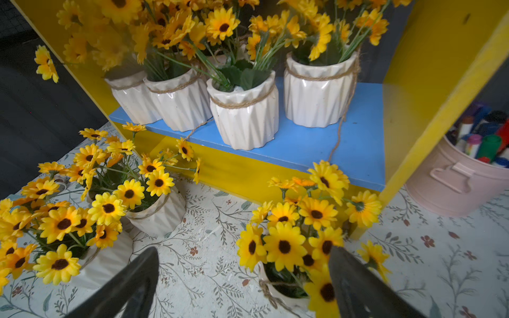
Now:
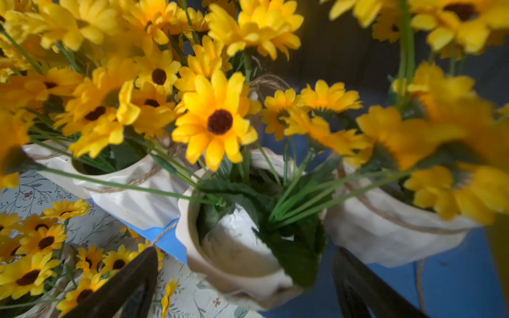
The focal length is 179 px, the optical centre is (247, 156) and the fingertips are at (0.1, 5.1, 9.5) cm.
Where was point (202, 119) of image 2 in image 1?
[217, 28]
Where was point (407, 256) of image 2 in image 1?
[324, 107]
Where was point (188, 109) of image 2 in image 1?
[211, 24]
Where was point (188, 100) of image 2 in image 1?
[212, 21]
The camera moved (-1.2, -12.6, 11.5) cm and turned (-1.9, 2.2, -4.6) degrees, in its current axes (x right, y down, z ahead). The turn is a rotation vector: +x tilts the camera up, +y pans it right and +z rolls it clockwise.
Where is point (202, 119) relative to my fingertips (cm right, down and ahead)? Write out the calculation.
In image 1: (217, 28)
Lens distortion: small, but non-square pixels can throw off triangulation
Depth by eye ≈ 7.5 cm
Right of the camera ≈ -1.9 cm
Down from the camera ≈ -1.4 cm
From the fingertips = (right, down, depth) - fingertips = (-1.9, -1.4, 7.5) - (0.1, 5.1, 9.5) = (-2.0, -6.5, -2.0) cm
Would the fingertips close on that exact spot? no
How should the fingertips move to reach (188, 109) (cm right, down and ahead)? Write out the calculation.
In image 1: (211, 24)
Lens distortion: small, but non-square pixels can throw off triangulation
Depth by eye ≈ 7.8 cm
Right of the camera ≈ -2.6 cm
Down from the camera ≈ -1.9 cm
From the fingertips = (right, down, depth) - fingertips = (-2.6, -1.9, 7.8) - (0.1, 5.1, 9.5) = (-2.7, -7.0, -1.7) cm
Would the fingertips close on that exact spot? no
